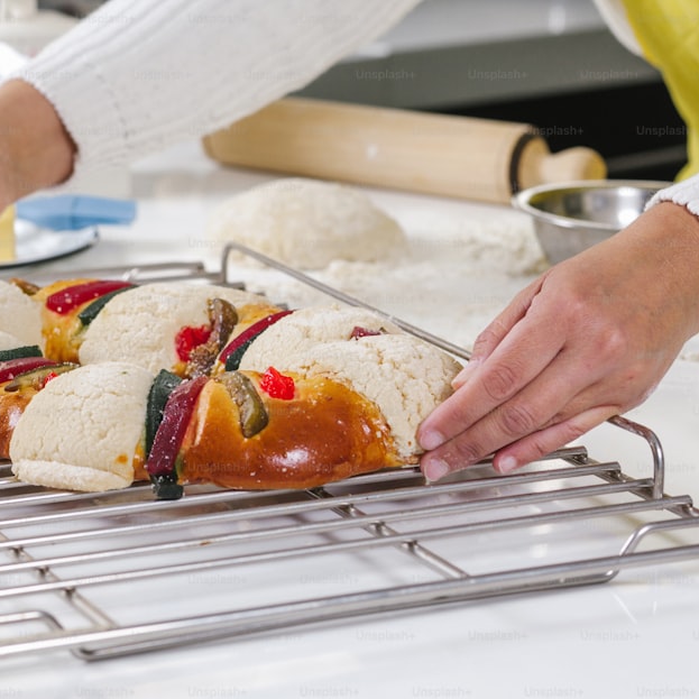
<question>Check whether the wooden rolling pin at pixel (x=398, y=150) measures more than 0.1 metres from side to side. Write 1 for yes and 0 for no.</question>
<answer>0</answer>
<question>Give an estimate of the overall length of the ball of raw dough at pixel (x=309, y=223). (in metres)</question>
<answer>0.13 metres</answer>
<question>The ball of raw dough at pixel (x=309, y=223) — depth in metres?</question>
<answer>1.45 metres</answer>
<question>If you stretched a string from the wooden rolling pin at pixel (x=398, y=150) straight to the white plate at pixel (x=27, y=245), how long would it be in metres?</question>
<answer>0.32 metres</answer>
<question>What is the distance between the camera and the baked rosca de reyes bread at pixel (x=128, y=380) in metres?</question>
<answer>1.07 metres</answer>
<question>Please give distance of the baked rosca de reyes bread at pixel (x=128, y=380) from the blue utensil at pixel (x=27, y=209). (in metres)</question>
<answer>0.48 metres</answer>
